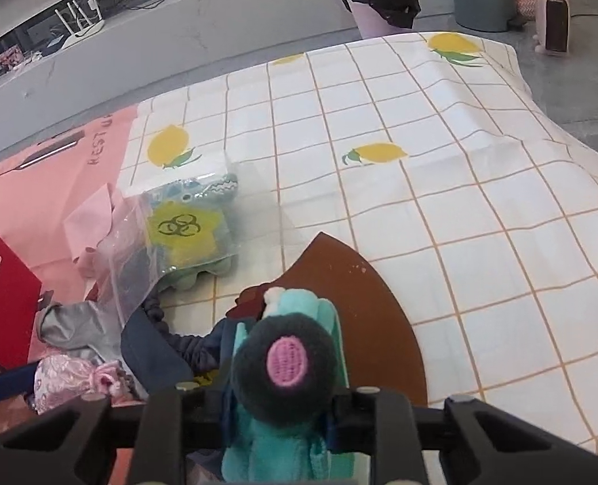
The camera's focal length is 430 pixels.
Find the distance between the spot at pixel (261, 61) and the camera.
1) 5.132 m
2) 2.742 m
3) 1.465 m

3) 1.465 m

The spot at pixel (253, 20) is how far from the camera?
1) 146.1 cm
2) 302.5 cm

1) 146.1 cm

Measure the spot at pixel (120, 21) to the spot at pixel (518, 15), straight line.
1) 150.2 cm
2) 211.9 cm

1) 150.2 cm

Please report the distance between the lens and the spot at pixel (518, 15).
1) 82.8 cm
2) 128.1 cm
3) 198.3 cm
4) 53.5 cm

2) 128.1 cm

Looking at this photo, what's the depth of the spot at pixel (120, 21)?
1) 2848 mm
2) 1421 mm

2) 1421 mm

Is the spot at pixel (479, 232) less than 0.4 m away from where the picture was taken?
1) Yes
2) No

1) Yes

